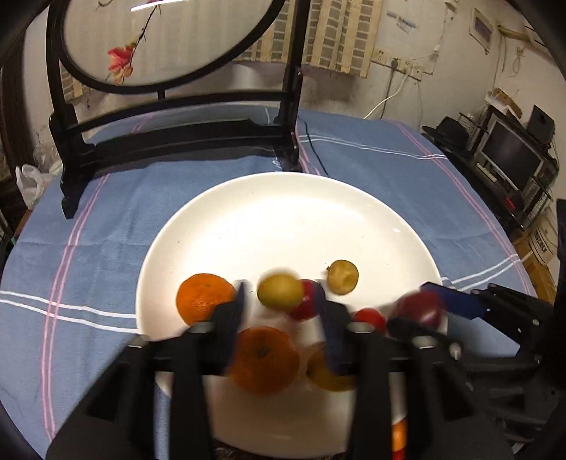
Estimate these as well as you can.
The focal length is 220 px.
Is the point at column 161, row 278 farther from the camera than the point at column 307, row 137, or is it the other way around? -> The point at column 307, row 137.
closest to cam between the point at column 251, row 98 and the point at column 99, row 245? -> The point at column 99, row 245.
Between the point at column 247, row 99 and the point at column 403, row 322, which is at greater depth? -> The point at column 247, row 99.
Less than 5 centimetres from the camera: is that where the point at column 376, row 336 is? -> No.
